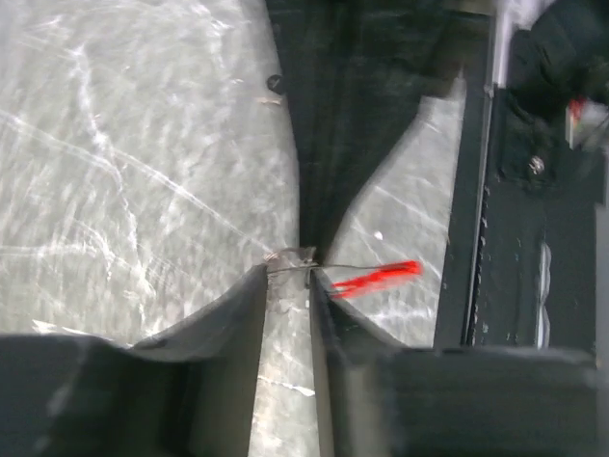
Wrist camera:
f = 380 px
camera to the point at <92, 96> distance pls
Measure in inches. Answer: 19.2
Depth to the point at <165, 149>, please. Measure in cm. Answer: 46.0
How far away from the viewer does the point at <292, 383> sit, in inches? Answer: 15.0
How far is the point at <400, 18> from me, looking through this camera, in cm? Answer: 8.7
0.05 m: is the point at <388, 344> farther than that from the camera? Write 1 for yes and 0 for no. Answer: 1
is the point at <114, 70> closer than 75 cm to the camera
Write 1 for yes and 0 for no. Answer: 1
